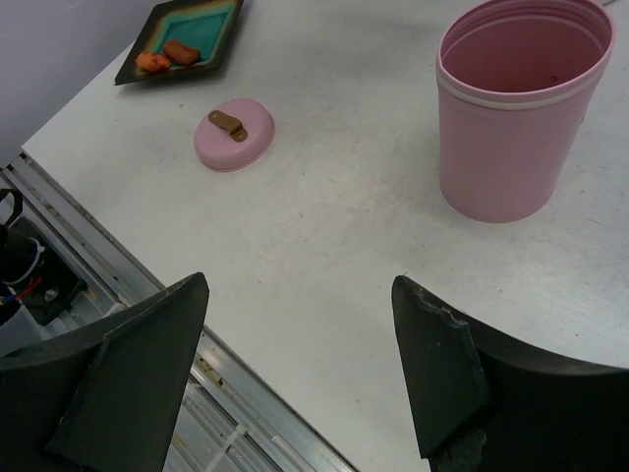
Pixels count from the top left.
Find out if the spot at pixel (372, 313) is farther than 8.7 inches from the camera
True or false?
true
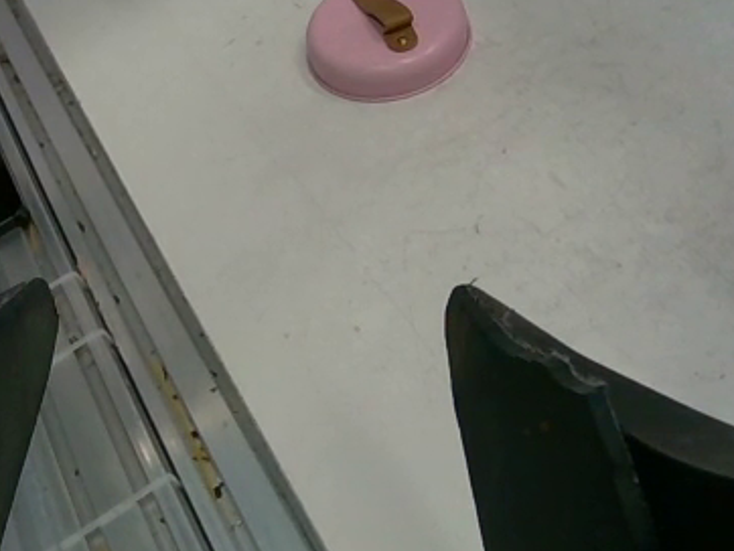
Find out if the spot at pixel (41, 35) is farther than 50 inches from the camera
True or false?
false
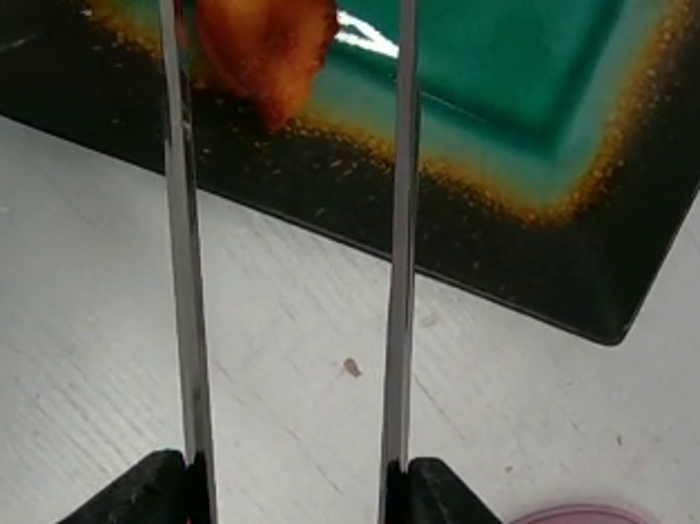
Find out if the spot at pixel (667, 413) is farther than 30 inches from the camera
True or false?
false
